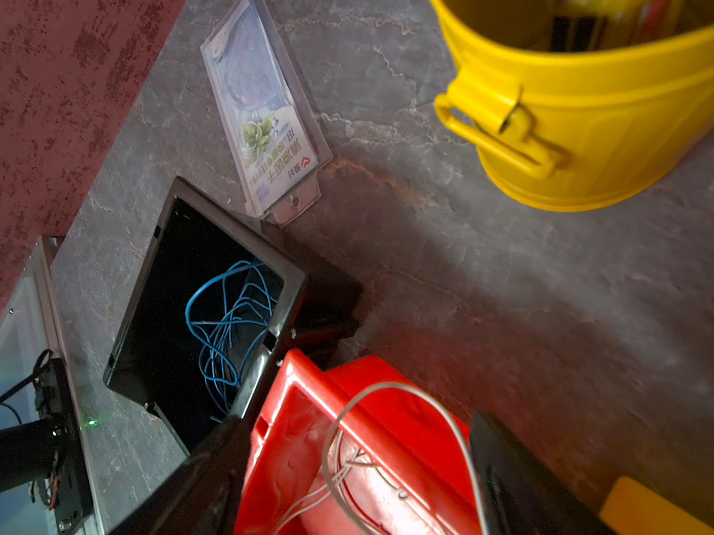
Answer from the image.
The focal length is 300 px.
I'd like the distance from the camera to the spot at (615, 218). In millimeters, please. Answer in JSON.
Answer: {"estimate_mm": 142}
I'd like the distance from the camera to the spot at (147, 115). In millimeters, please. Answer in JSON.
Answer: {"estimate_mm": 359}
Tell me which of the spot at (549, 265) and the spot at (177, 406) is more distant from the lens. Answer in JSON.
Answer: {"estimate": "spot at (177, 406)"}
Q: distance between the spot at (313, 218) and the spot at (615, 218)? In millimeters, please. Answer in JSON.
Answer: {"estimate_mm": 177}
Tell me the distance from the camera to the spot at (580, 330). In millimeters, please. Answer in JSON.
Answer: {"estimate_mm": 146}
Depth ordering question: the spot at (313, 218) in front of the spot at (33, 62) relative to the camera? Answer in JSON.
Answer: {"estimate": true}
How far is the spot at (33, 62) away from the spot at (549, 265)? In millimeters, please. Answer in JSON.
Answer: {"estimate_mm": 578}
